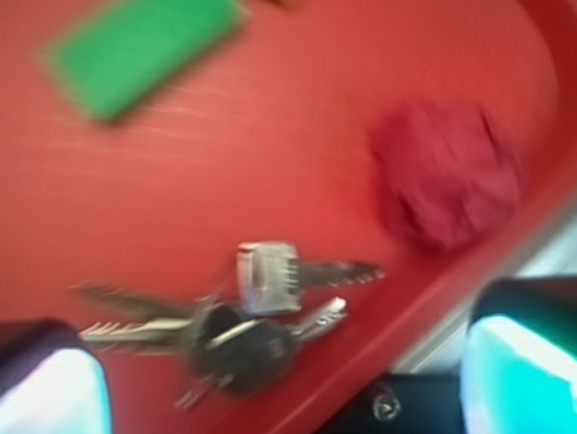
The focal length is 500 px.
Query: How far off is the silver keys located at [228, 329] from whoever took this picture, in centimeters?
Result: 17.3 cm
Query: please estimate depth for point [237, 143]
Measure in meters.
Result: 0.180 m
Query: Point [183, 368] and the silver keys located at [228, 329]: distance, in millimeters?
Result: 21 mm
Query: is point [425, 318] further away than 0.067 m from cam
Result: yes
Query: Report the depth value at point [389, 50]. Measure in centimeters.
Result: 18.8 cm
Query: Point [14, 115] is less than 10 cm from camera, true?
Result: no
